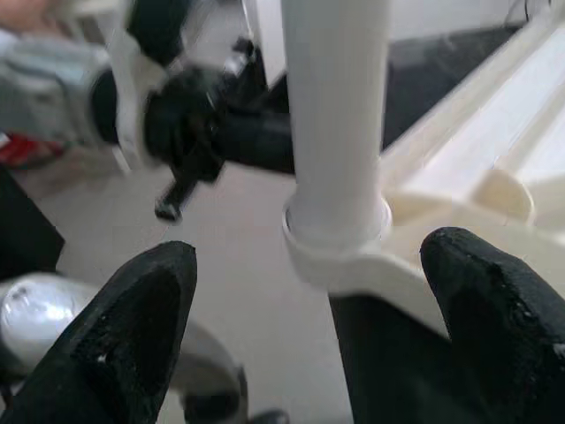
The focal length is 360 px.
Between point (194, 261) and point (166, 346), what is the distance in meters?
0.026

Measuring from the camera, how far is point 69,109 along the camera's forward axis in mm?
199

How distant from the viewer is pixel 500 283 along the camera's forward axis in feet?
0.226

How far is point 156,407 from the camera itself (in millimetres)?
77

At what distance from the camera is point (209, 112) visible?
0.178 m

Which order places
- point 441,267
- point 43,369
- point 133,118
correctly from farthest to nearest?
point 133,118 → point 441,267 → point 43,369

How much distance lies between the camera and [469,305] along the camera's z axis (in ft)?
0.257

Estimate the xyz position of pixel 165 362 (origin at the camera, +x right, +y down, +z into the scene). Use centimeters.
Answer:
(-2.6, 3.4, 8.0)

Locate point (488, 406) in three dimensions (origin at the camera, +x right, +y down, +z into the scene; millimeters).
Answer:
(41, 39, 72)

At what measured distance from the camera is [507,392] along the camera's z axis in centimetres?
6.6

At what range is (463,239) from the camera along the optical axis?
3.44 inches

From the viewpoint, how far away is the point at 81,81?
0.623 feet

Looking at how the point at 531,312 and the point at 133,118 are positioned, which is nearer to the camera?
the point at 531,312

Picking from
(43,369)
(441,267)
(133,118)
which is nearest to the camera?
(43,369)

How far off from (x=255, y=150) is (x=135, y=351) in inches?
5.13

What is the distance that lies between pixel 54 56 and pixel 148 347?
0.637ft

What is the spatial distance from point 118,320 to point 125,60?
13.3 centimetres

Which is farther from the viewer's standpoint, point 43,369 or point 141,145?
point 141,145

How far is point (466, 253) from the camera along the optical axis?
0.268 ft

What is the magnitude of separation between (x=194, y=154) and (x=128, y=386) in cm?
13.7

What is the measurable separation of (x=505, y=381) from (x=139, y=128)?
17.6 cm

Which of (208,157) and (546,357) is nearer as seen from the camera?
(546,357)

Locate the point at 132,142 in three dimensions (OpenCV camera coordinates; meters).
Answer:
(-0.077, -0.035, 0.182)
